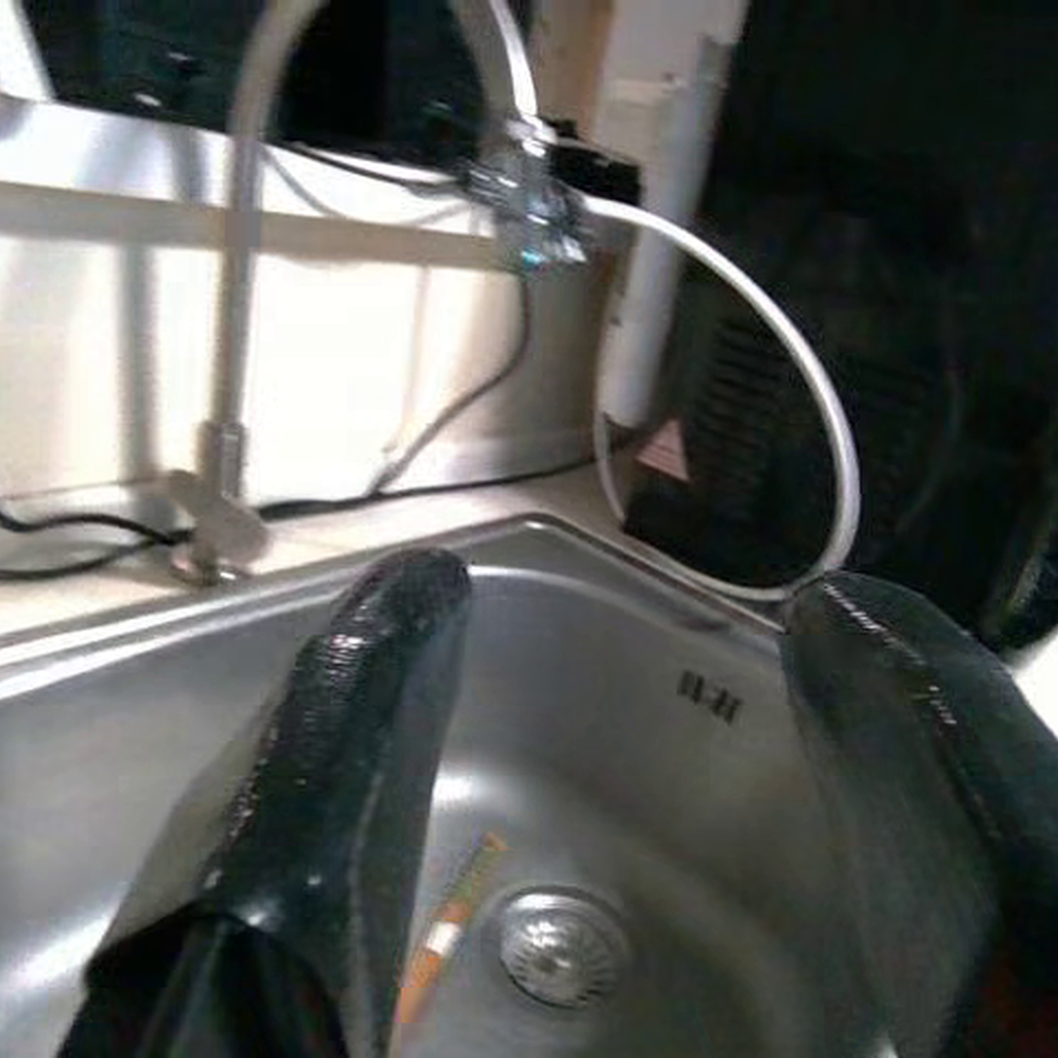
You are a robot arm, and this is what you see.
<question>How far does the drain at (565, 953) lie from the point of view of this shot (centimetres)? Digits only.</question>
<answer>57.5</answer>
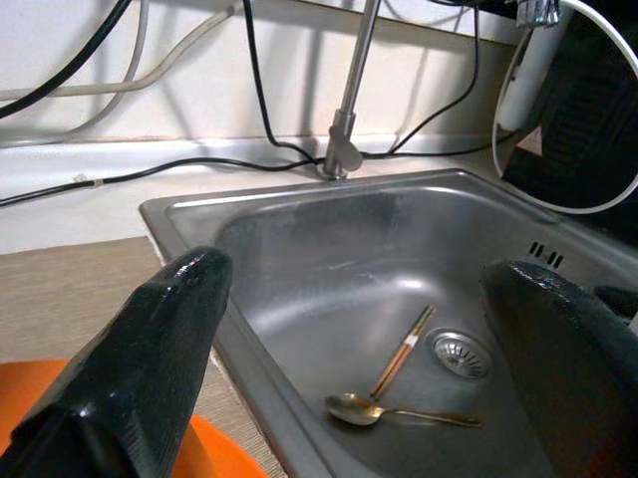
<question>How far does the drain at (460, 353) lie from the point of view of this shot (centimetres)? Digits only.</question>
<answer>60.1</answer>
